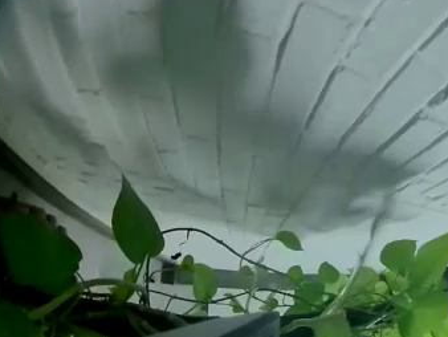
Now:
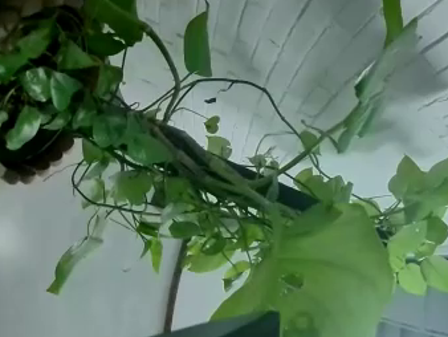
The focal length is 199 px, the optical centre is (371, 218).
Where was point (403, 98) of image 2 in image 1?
[371, 190]
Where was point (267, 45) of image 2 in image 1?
[204, 178]
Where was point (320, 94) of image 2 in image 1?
[281, 203]
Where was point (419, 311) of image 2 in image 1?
hidden
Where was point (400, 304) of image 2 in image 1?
hidden
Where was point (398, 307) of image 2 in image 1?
hidden
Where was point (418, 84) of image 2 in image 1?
[383, 178]
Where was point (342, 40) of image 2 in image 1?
[279, 162]
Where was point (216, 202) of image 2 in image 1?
out of view
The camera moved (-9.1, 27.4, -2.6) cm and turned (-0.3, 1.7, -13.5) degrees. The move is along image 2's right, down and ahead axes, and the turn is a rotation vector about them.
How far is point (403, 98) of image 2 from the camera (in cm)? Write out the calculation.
In image 1: (371, 190)
Lens distortion: too large to triangulate
Estimated depth ≈ 52.7 cm
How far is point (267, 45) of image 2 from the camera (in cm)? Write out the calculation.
In image 1: (204, 178)
Lens distortion: too large to triangulate
Estimated depth ≈ 39.7 cm
